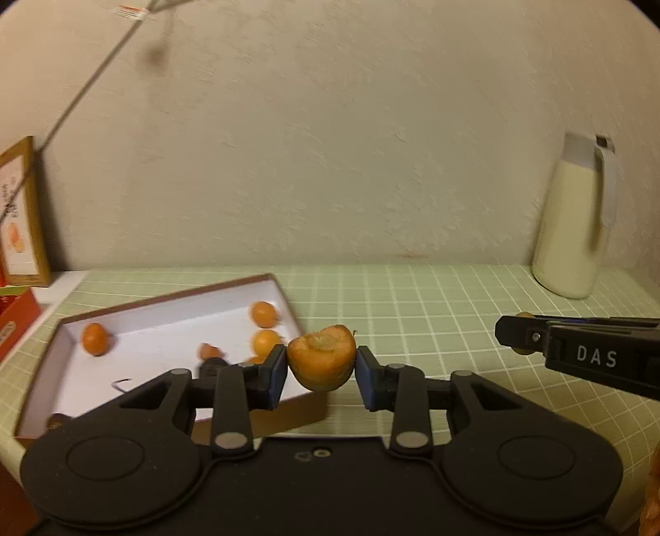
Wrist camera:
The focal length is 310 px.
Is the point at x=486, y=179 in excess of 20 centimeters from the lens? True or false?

True

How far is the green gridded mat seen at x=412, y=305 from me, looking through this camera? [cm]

41.1 centimeters

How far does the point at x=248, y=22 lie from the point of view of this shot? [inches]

13.4 inches

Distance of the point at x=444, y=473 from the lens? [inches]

1.9 inches

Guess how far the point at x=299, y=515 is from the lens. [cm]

4.1 centimeters

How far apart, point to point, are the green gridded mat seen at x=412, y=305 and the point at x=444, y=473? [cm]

37.5 centimeters

